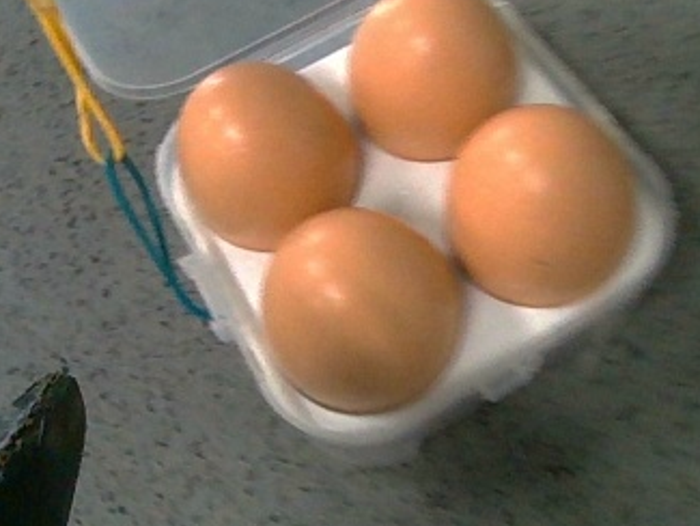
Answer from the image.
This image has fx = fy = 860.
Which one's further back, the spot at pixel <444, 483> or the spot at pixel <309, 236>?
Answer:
spot at pixel <444, 483>
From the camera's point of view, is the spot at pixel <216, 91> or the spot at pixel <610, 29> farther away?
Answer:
spot at pixel <610, 29>
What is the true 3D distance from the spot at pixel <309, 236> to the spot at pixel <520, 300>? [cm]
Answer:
4.7
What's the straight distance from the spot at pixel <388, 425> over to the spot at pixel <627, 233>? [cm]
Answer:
6.4
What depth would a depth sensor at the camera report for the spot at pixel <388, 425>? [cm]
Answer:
18.1
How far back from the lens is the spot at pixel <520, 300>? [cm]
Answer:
18.3
